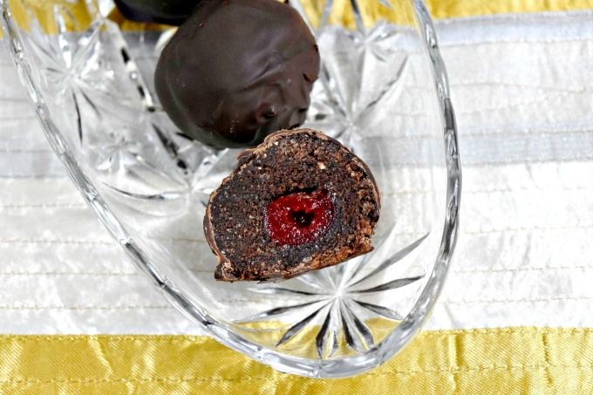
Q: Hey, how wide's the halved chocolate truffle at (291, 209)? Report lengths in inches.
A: Looks like 1.6 inches.
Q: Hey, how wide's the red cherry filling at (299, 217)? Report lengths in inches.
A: Looks like 0.6 inches.
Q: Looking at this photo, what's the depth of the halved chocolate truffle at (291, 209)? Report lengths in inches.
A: Estimated at 10.1 inches.
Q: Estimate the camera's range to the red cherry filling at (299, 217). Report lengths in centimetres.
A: The depth is 25.7 centimetres.
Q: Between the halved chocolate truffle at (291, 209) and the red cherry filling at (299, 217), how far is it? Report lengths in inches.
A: Straight line: 0.1 inches.
